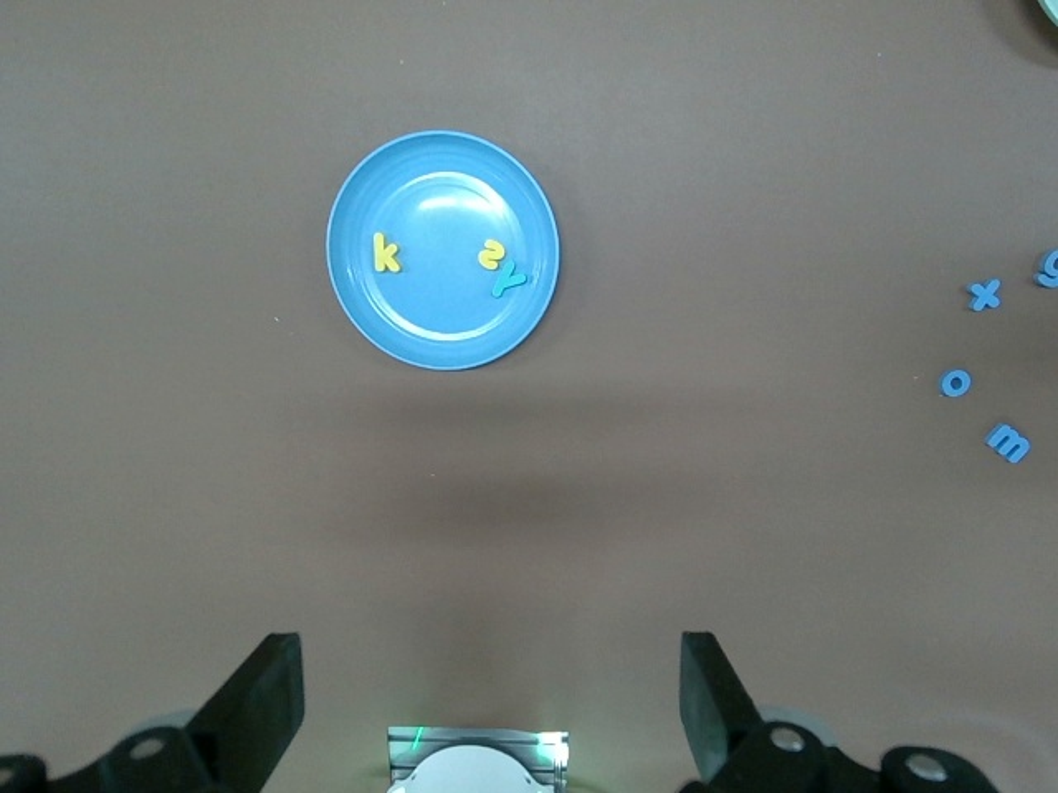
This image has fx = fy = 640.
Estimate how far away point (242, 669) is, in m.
0.130
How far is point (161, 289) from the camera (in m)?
0.577
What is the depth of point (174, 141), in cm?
54.5
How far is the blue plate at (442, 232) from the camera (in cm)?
53.2
